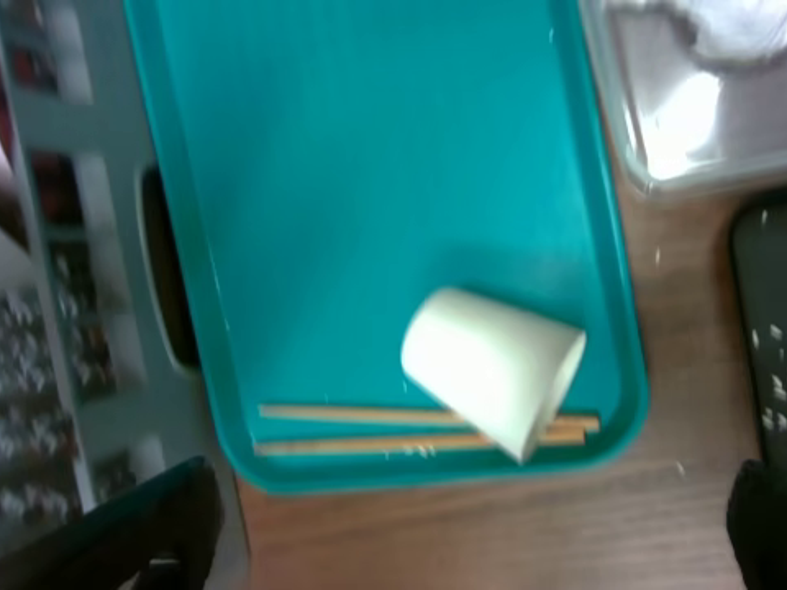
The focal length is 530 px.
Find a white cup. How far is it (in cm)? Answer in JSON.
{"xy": [489, 354], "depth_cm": 26.7}
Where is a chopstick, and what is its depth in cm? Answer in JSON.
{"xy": [271, 410], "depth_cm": 38.5}
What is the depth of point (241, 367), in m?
0.39
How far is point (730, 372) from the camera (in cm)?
29.7
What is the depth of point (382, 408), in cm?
36.2
